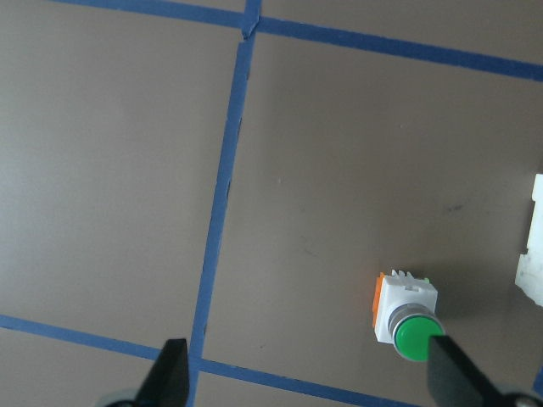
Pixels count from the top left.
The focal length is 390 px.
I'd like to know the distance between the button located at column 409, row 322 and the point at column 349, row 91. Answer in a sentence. The real-world distance between the button located at column 409, row 322 and the point at column 349, row 91 is approximately 14.3 cm.
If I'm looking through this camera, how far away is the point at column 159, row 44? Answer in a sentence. From the viewpoint of this photo, the point at column 159, row 44 is 25.7 cm away.
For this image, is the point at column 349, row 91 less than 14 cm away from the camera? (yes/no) No
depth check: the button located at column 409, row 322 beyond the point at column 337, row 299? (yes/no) No
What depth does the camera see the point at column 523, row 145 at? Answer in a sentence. The point at column 523, row 145 sits 24.5 cm from the camera.
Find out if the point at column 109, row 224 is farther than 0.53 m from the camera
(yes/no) No
